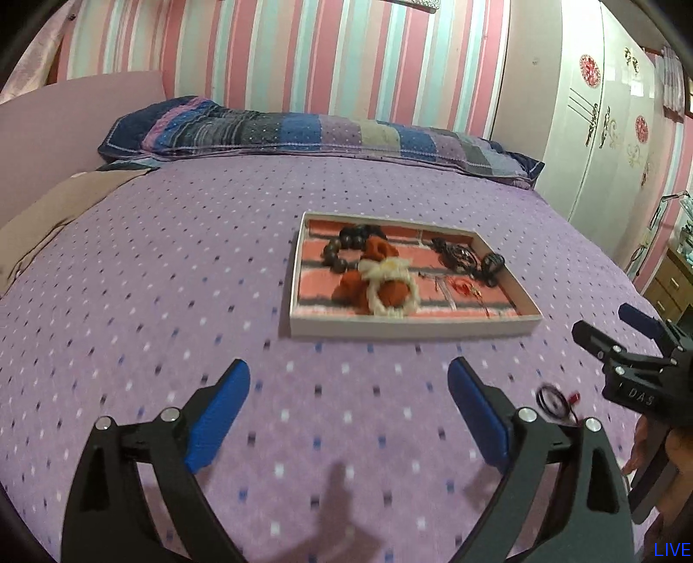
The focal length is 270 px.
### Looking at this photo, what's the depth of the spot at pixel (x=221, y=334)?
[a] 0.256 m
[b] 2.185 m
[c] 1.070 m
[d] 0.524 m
[a]

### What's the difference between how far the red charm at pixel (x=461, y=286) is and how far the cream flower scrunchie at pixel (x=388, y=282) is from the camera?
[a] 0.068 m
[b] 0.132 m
[a]

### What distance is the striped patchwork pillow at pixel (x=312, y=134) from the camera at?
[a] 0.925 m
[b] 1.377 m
[a]

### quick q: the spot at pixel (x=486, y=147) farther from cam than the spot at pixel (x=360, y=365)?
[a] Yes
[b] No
[a]

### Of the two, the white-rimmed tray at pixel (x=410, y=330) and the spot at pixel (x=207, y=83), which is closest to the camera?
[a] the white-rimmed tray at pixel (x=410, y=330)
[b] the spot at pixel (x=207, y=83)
[a]

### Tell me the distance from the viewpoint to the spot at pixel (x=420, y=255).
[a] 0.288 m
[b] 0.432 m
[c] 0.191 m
[b]

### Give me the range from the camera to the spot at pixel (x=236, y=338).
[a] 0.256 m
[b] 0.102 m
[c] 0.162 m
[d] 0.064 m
[a]

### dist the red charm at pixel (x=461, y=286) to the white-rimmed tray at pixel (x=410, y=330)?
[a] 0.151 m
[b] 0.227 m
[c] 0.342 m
[a]

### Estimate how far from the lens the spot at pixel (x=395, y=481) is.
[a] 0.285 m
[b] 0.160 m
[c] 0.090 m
[b]

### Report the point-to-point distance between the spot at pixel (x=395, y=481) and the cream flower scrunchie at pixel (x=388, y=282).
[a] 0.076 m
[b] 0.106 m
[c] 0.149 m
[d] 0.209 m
[d]

